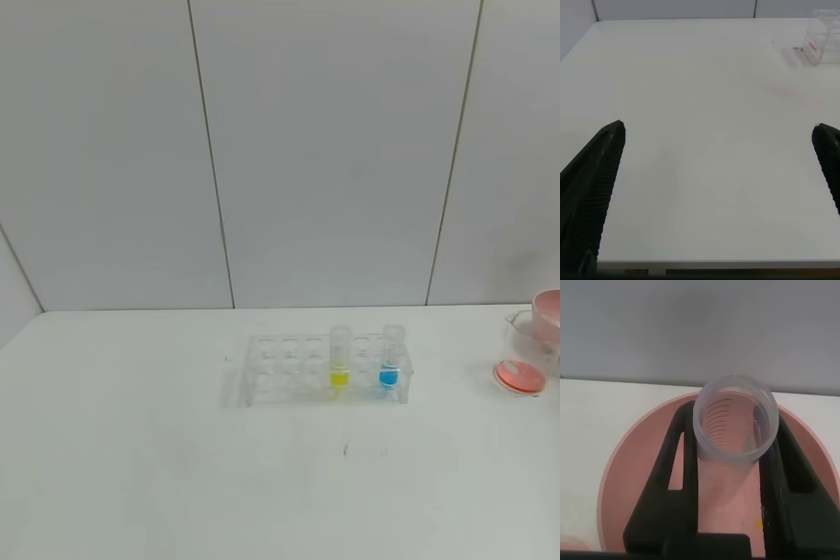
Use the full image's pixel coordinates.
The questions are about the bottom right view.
Operator: Find the real distance, not the image one, between the point at column 564, row 366 and the point at column 834, row 308. Answer in inches.
Robot: 11.2 in.
Operator: How far are the point at column 583, row 458 and the point at column 787, row 449 from each other in inches?
Robot: 8.8 in.
Operator: Does the gap between the lens and the point at column 564, row 366 exceed 20 in?
Robot: No.
Operator: Report the depth value at the point at column 834, row 308. Answer in inches.
Robot: 7.5 in.
